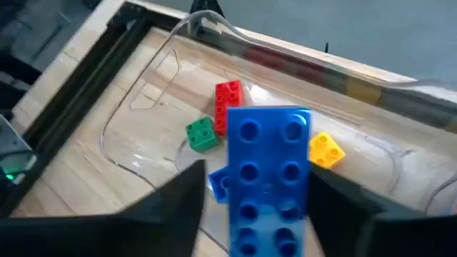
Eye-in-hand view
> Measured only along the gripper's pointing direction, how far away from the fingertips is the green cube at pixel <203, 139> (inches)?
Still 6.4 inches.
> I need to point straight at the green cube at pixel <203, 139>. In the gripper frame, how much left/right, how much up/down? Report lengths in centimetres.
Go 4.6 centimetres left and 5.5 centimetres down.
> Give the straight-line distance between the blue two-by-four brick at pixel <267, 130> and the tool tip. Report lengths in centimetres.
I estimate 2.8 centimetres.
